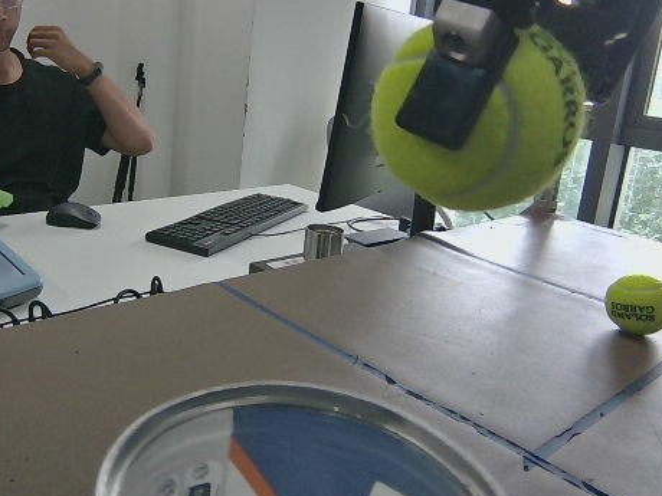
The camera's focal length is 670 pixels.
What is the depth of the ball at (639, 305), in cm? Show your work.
True size ≈ 6.3 cm
Edges: (639, 275), (639, 334)
Size in the image = 334 - 275 = 59 px
Distance from the camera = focal length × true size / size in the image = 670 × 6.3 / 59 = 71.5 cm
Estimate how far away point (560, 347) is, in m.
0.699
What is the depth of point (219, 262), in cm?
113.7
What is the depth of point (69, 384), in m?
0.549
